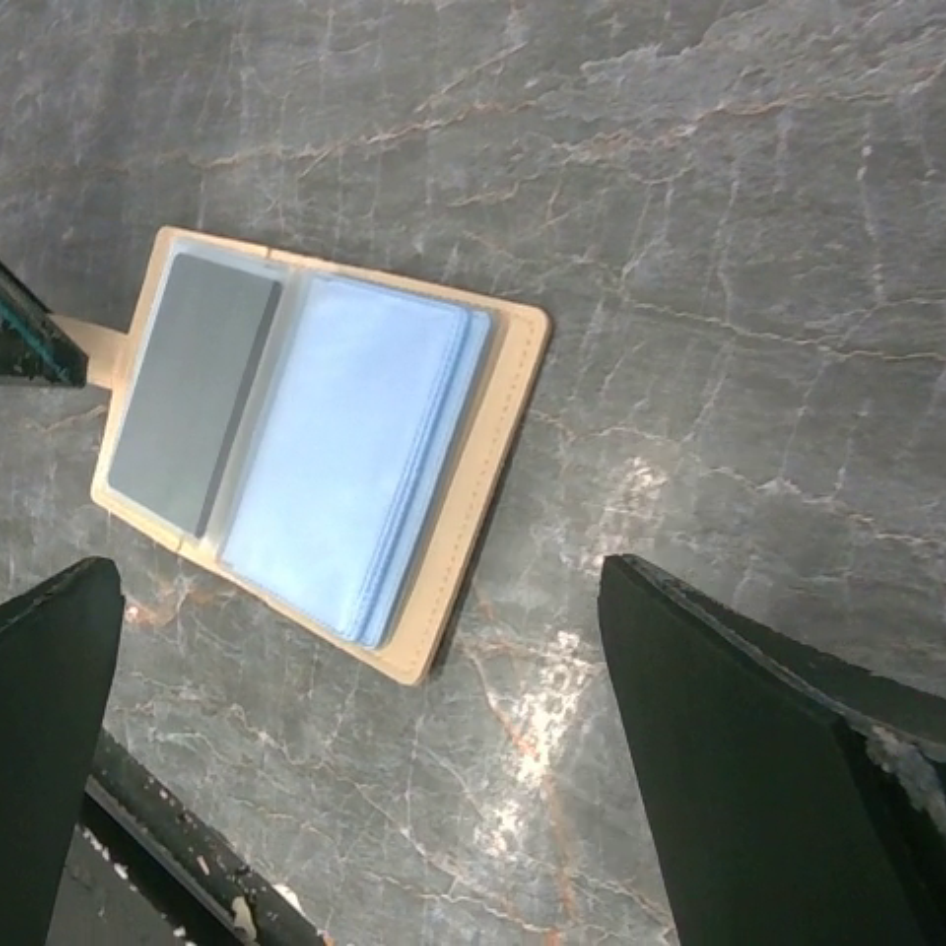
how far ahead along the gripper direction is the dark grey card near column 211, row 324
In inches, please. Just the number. 5.3
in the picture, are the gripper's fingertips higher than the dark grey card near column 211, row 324 no
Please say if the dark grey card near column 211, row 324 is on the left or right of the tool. left
